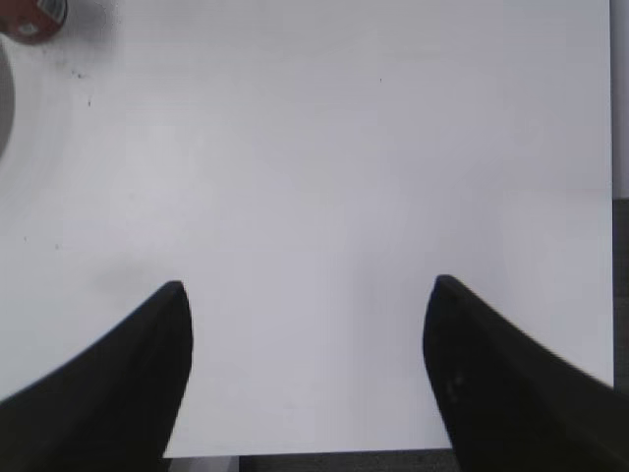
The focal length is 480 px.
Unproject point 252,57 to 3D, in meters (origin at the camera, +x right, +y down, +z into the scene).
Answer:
(-0.049, -0.122, 0.369)

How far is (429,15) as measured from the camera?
0.371 meters

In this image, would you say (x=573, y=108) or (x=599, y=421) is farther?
(x=573, y=108)

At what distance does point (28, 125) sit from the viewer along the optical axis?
0.364 metres

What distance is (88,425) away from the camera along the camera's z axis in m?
0.064

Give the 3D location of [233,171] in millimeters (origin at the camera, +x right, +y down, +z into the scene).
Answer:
(-63, -35, 364)

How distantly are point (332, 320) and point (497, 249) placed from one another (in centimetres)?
13.5

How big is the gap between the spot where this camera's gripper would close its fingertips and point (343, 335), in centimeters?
24.6

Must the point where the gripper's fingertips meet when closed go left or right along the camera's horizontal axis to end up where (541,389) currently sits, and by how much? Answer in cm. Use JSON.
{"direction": "right", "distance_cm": 3.5}

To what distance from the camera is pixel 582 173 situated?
1.205 feet

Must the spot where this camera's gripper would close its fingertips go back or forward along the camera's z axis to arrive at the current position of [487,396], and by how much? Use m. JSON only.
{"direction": "back", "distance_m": 0.032}

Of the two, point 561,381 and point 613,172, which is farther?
point 613,172

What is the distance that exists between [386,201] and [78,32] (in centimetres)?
26.6

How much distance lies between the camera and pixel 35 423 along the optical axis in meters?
0.064

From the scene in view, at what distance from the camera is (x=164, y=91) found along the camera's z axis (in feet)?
1.202

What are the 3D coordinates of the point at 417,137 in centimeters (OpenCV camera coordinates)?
(7.6, -6.2, 36.7)

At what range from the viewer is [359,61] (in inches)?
14.54

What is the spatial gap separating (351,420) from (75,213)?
254 millimetres

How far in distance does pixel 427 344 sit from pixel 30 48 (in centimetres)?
38.1

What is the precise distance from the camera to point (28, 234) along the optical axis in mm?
359

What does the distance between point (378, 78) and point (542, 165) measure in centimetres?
14.0

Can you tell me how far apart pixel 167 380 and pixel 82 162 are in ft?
1.014

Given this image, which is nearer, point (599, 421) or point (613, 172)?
point (599, 421)

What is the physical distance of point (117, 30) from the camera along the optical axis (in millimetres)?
369

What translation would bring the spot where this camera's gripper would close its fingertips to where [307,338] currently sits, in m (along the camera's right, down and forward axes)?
(-0.006, 0.064, 0.237)
